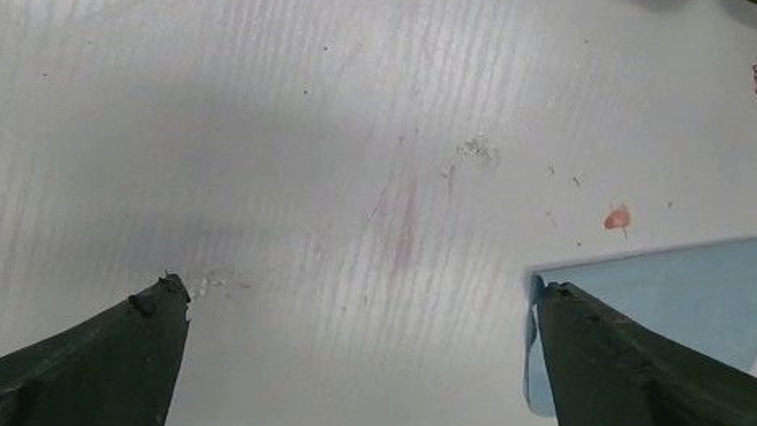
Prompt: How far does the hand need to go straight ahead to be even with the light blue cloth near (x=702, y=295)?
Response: 3.0 inches

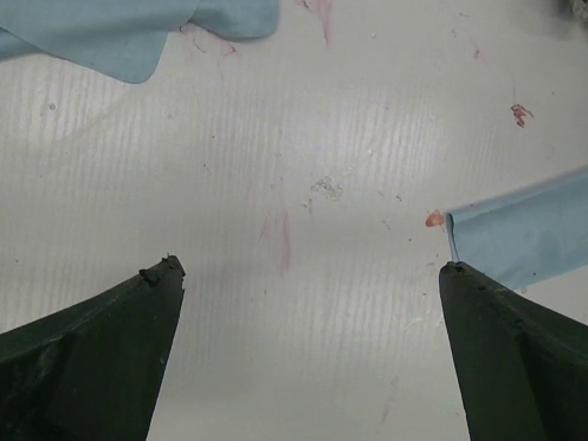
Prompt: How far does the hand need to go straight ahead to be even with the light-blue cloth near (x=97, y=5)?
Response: 5.2 inches

